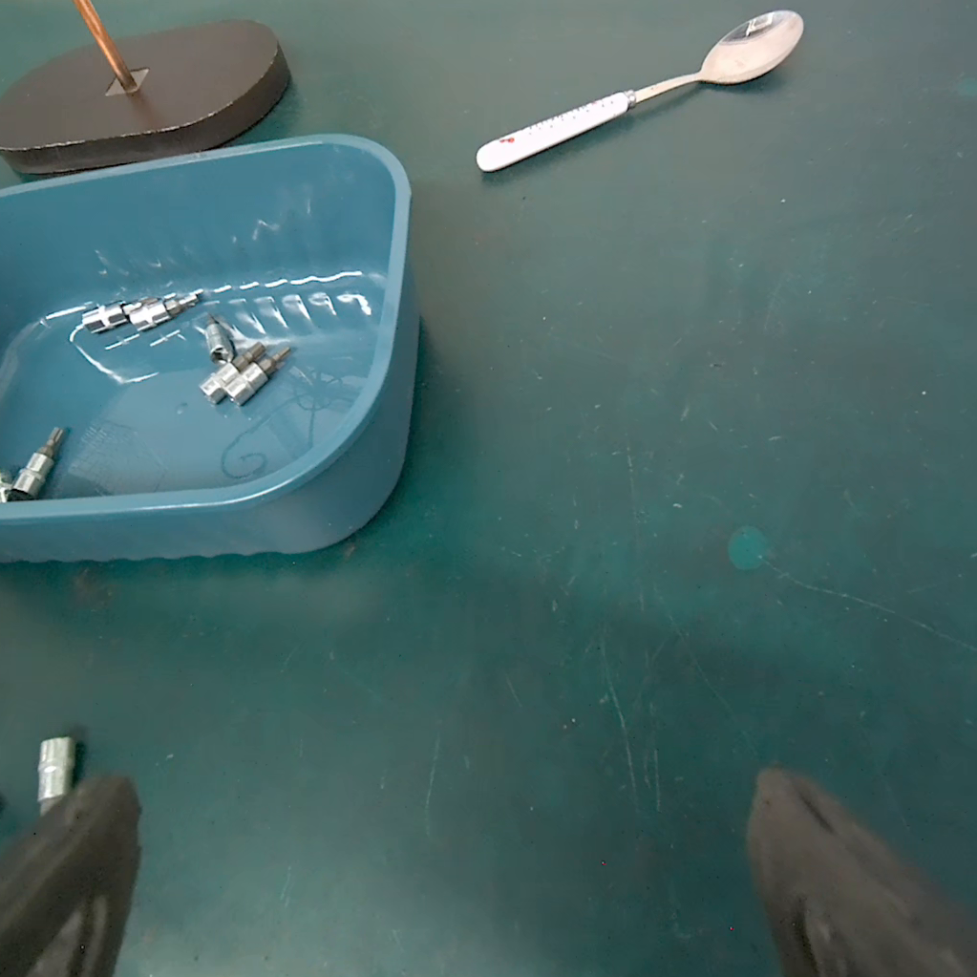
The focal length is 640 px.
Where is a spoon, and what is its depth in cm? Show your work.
Pixel: (760, 42)
Edges: (494, 170), (802, 25)
Span in the image = √((802 − 494)² + (170 − 25)²) = 340 px
True span ≈ 18.6 cm
Distance from the camera = focal length × true span / span in the image = 640 × 18.6 / 340 = 35.0 cm
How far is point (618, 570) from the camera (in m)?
0.229
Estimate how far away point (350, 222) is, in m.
0.316
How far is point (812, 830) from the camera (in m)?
0.081
